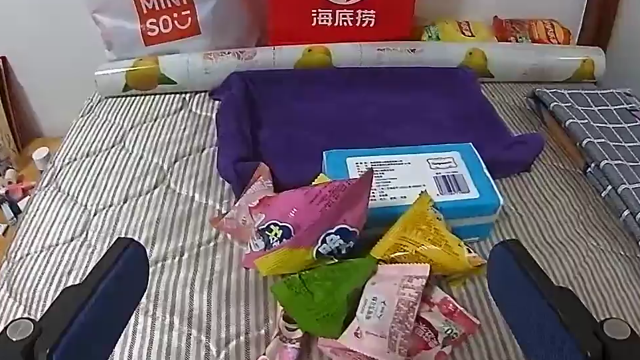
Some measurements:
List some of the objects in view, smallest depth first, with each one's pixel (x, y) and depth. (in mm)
pink snack packet: [326, 220]; 272 mm
green snack packet: [322, 300]; 273 mm
yellow snack packet: [421, 234]; 299 mm
blue white box: [460, 186]; 353 mm
pink snack packet: [238, 223]; 355 mm
purple cloth: [285, 120]; 526 mm
rolled lemon print sheet: [490, 61]; 600 mm
yellow snack packet: [441, 30]; 671 mm

